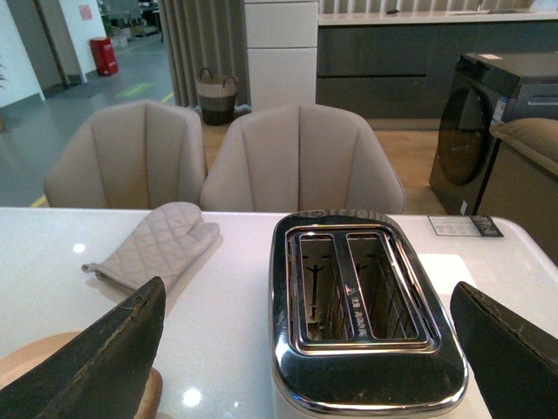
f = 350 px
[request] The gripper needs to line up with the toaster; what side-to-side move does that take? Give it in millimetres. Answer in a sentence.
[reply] The arm's lateral step to align the jaws with the toaster is 59 millimeters right.
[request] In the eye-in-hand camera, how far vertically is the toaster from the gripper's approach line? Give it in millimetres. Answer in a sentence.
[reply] According to the wrist camera, the toaster sits relative to the claw's center line at 157 millimeters down.
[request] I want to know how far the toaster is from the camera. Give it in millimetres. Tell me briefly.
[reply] The toaster lies at roughly 272 millimeters from the camera.
